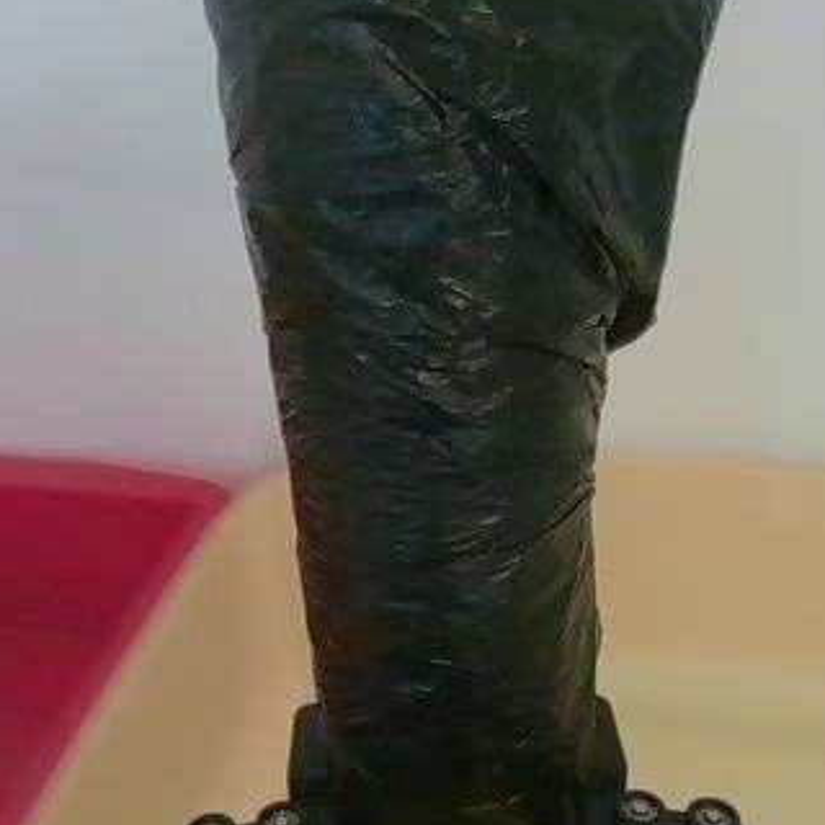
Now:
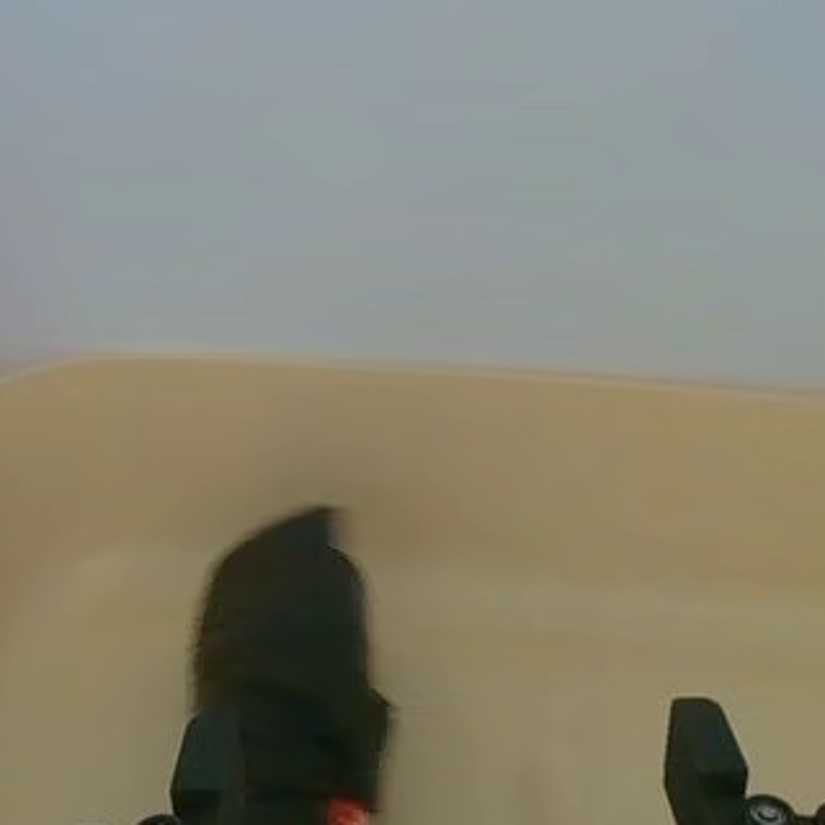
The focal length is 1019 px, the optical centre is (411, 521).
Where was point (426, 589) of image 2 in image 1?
[693, 678]
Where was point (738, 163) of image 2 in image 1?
out of view
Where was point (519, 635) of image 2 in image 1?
[795, 729]
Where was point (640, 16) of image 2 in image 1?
out of view
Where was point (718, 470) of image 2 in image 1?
out of view
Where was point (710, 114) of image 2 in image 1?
out of view
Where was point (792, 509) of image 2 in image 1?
out of view
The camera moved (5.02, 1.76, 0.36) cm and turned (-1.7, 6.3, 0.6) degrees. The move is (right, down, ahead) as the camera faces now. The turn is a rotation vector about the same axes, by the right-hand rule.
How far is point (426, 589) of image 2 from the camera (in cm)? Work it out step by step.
Match in image 1: (693, 678)
Lens distortion: small
Without the rotation = (693, 678) rotated by (1.7, -6.3, -0.6) degrees = (576, 642)
Disparity in x = 576 - 426 = 150 px
Pixels from centre = 576 - 411 = 165 px
Depth = (focal length * move right - pixels from centre * move ahead) / disparity = (1019 * 5.02 - 165 * 0.36) / 150 = (5115.38 - 59.4) / 150 = 5055.98 / 150 = 33.7 cm
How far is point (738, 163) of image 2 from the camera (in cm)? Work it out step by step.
Match in image 1: out of view, so can't triangulate
Estimated depth ~ 26.3 cm
